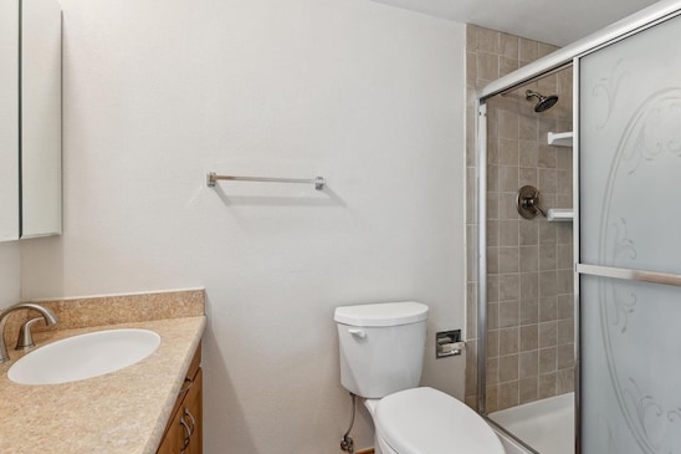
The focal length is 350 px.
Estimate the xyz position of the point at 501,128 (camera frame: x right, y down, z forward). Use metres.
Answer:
(0.90, -0.55, 1.91)

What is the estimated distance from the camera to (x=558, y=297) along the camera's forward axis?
2065mm

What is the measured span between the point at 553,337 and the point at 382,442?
143cm

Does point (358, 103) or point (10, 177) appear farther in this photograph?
point (358, 103)

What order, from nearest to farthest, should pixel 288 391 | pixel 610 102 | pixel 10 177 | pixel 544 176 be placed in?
pixel 10 177, pixel 610 102, pixel 288 391, pixel 544 176

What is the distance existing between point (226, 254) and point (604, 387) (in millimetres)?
1530

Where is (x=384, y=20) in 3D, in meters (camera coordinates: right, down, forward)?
(0.22, -1.01, 1.69)

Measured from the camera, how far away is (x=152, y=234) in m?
1.38

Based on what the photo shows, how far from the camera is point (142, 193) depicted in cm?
137

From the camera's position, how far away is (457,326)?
72.5 inches

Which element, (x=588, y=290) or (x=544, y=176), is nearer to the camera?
(x=588, y=290)

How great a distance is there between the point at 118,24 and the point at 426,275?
5.56 feet

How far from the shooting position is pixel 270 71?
4.98 feet

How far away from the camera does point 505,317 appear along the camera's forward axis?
193 centimetres

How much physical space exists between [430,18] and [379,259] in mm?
1265

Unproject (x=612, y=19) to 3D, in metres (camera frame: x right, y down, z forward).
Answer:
(1.43, -1.09, 1.78)

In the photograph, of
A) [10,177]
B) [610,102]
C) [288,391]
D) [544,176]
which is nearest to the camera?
[10,177]

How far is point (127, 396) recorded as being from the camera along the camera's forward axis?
0.79 metres

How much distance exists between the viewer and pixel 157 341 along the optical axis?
1171mm

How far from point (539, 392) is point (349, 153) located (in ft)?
5.81

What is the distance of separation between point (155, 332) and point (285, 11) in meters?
1.41

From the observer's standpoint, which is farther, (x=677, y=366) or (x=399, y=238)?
(x=399, y=238)

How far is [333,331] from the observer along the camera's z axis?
161 cm
